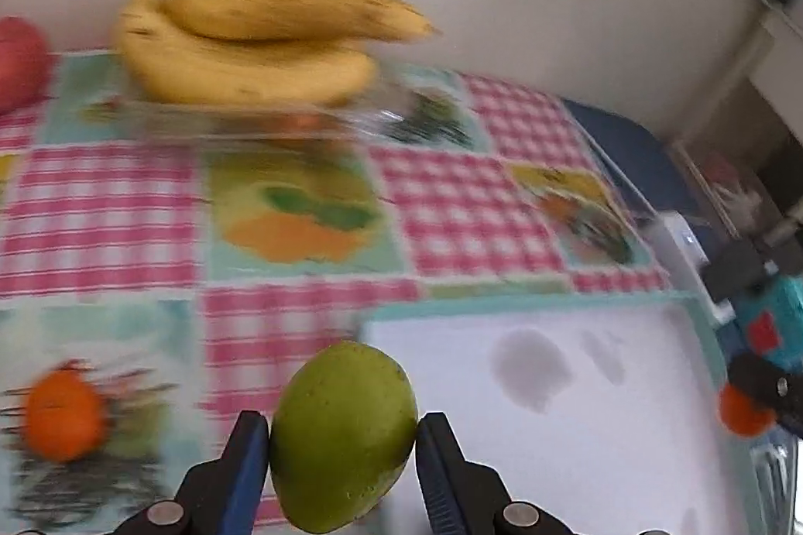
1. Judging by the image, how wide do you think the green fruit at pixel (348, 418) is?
0.033 m
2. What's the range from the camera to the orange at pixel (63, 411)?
0.171 m
